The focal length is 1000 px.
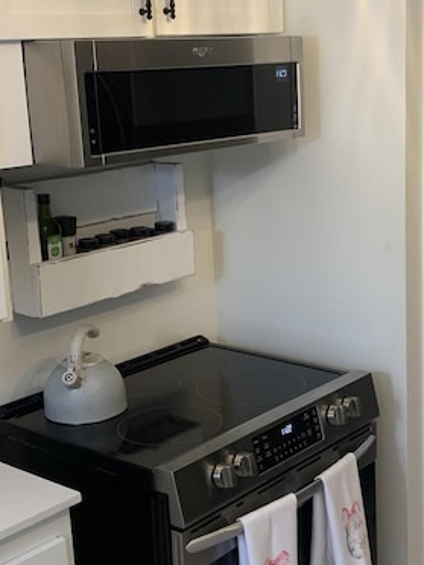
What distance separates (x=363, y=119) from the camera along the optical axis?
2511 millimetres

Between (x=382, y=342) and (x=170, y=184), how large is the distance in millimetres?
717

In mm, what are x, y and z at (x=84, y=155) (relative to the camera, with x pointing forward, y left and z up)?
(2060, 257, 258)

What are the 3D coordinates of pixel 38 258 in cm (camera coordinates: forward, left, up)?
(240, 41, 6)

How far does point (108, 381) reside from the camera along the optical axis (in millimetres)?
2393

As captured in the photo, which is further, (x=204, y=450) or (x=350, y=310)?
(x=350, y=310)

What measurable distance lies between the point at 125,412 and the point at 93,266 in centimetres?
37

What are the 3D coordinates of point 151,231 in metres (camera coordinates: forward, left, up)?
(2.73, 0.16, 0.14)

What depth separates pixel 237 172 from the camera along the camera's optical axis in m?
2.86

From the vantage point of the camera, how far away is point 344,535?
2373mm

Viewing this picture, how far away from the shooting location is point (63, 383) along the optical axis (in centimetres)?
236

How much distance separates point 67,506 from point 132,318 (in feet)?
2.83

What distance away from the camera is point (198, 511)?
2.06 meters

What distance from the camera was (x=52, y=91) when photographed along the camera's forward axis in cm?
206

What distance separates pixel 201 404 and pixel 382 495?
2.05 ft

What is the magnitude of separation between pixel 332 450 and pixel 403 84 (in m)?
0.91

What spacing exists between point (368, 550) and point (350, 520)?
0.41ft

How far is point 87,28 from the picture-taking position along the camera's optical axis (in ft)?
7.06

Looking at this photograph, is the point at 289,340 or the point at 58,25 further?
the point at 289,340

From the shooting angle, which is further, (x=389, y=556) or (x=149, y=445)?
(x=389, y=556)

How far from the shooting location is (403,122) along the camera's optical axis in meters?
2.43
